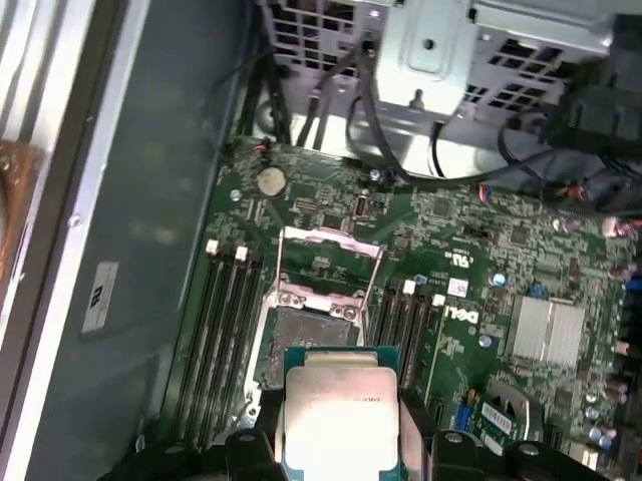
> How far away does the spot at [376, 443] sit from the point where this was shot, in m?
about 0.147 m
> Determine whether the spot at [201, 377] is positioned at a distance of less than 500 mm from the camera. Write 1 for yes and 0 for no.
1
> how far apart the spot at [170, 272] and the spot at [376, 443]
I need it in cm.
about 16.3 cm
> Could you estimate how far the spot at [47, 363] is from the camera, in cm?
about 13.2 cm
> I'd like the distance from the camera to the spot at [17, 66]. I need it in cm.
about 31.4 cm
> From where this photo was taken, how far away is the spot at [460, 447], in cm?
about 10.2 cm
